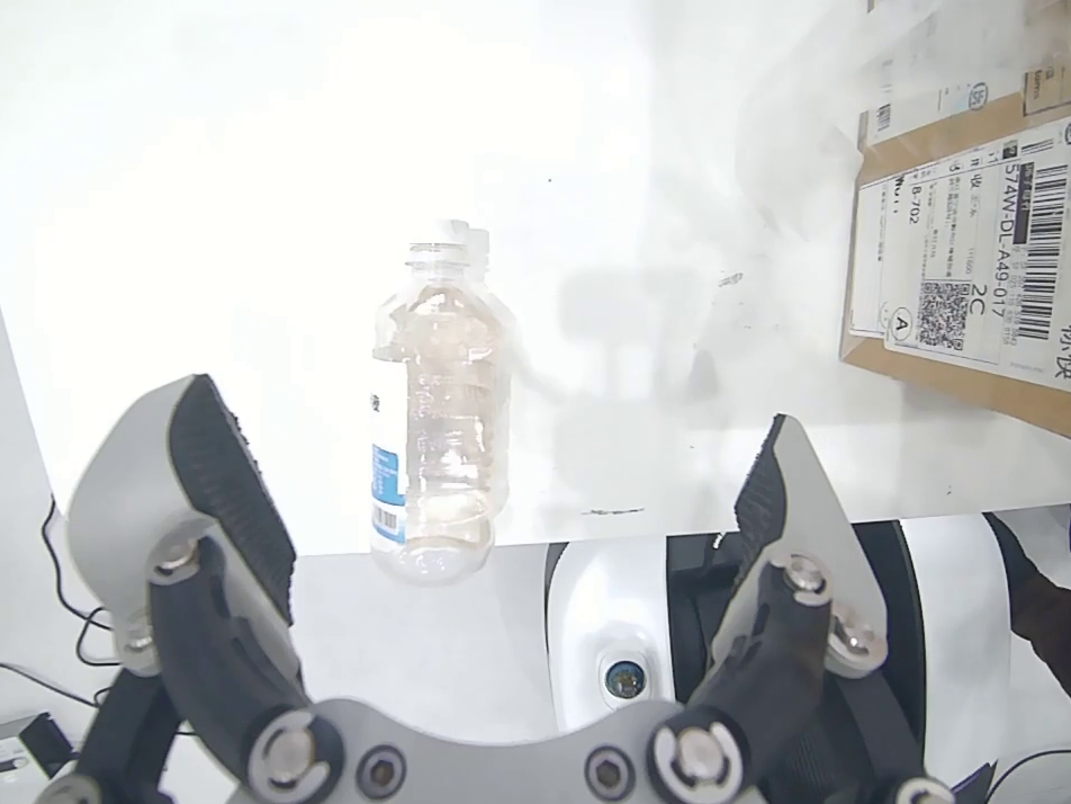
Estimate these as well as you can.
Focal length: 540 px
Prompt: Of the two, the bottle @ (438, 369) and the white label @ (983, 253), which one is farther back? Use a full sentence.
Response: Out of the bottle @ (438, 369) and the white label @ (983, 253), the one further from the camera is the bottle.

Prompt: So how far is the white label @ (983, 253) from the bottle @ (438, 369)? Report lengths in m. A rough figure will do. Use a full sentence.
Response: Taking depth into account, the white label @ (983, 253) and the bottle @ (438, 369) are 0.23 metres apart.

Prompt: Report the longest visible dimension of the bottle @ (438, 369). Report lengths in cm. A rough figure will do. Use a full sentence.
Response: The physical length of the bottle @ (438, 369) comes to roughly 19 centimetres.

